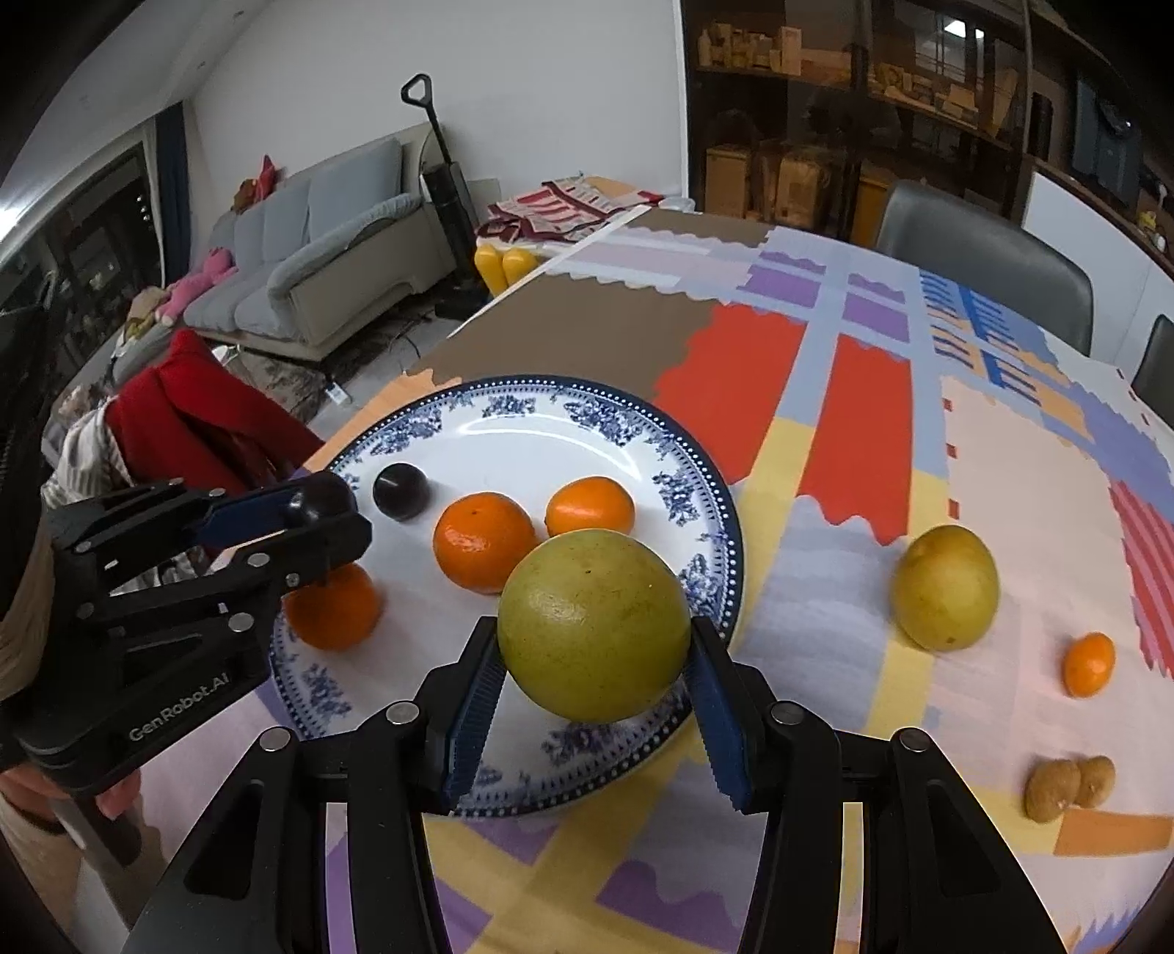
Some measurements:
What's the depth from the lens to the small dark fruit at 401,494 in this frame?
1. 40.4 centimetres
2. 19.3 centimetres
2
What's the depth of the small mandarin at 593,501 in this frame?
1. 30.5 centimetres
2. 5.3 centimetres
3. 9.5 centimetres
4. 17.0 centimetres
4
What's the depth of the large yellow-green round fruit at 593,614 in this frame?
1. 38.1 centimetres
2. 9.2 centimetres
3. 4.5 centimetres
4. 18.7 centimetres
2
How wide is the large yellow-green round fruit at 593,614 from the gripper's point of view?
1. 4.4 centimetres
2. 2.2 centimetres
1
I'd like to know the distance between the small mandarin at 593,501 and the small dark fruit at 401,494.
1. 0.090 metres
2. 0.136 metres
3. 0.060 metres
1
